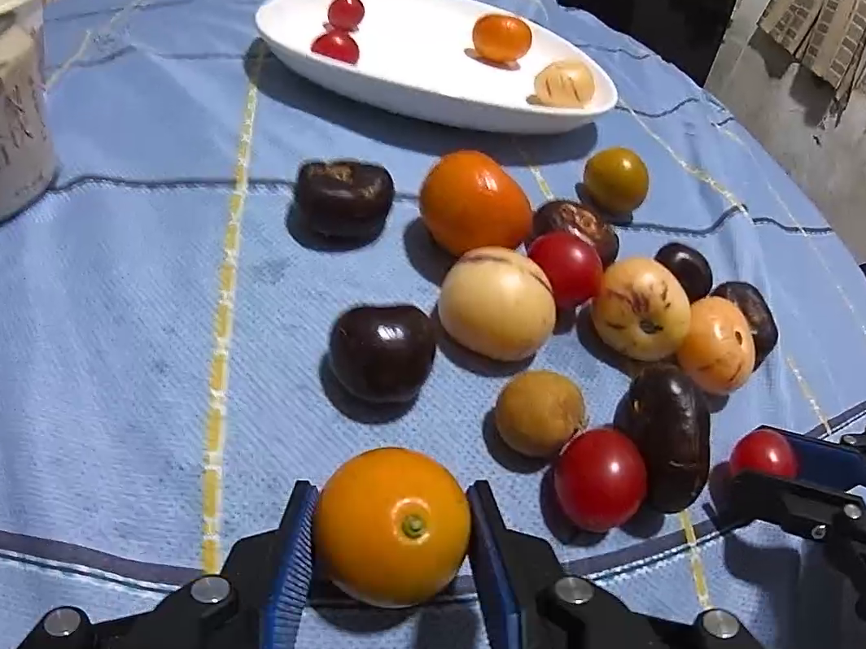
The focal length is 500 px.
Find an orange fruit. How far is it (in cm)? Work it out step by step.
Position in the image: (394, 525)
Endpoints: (313, 527), (470, 527)
Apparent size = 470 - 313 = 157 px
True size ≈ 3.4 cm
Depth = focal length * true size / apparent size = 500 * 3.4 / 157 = 10.8 cm
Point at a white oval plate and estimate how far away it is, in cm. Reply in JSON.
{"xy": [439, 74], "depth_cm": 30.0}
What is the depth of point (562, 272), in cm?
17.4
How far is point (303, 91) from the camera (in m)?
0.263
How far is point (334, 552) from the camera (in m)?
0.102
